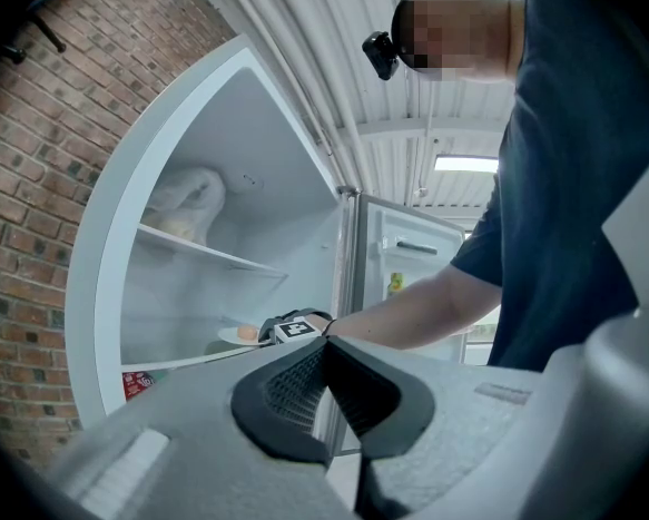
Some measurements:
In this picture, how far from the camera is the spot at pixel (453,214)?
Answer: 264.9 cm
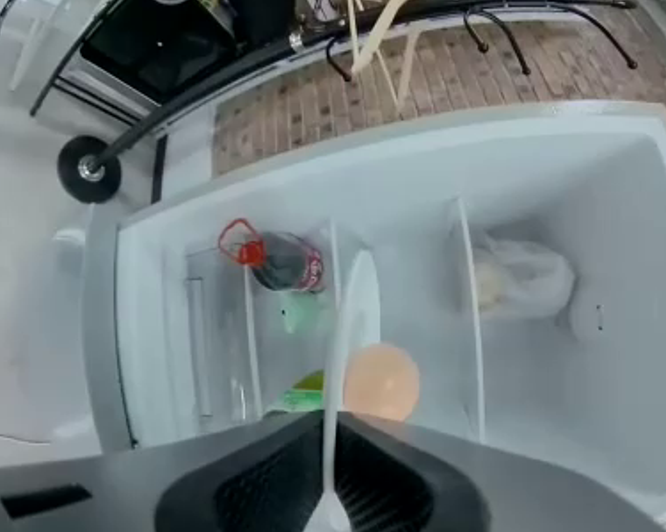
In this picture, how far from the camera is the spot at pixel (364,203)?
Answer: 39.0 cm
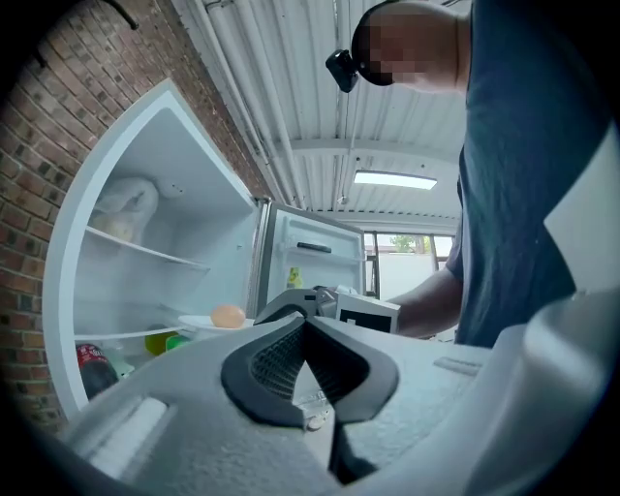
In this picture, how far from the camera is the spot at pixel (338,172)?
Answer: 219.8 cm
